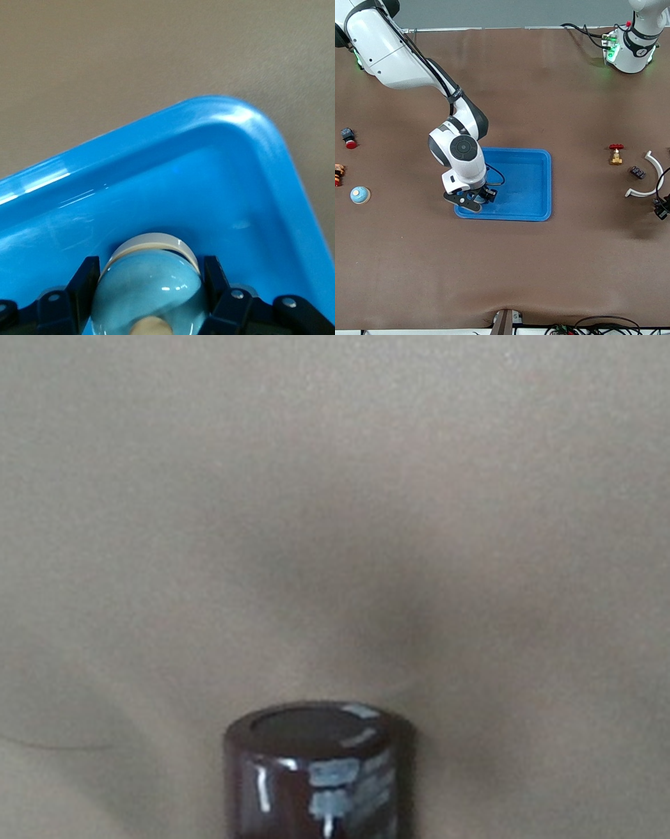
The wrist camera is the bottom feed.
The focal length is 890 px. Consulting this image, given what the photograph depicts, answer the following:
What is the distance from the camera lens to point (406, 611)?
6.37 inches

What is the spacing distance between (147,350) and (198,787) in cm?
8.5

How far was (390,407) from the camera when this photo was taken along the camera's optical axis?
0.155 m

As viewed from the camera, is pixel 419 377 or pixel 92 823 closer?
pixel 419 377

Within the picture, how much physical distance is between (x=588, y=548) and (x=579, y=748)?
37 millimetres

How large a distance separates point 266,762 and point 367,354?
0.234ft

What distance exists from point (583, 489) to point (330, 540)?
0.149 feet

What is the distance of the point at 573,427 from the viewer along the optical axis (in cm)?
14.9

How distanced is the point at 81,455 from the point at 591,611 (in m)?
0.099

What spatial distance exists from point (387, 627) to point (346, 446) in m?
0.033

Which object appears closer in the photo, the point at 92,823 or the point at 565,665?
the point at 565,665

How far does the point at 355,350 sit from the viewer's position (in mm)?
155

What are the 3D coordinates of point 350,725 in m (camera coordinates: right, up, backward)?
(0.003, -0.024, -0.156)

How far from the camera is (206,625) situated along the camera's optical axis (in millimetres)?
171

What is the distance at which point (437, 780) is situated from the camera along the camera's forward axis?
0.167 m

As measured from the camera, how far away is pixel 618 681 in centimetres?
15.5

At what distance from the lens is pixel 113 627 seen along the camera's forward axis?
176 millimetres

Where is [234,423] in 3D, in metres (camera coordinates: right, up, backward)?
(-0.018, 0.029, -0.162)

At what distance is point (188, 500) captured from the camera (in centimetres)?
16.7

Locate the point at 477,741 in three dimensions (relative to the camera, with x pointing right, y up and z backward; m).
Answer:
(0.026, -0.029, -0.163)

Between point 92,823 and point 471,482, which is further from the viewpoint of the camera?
point 92,823
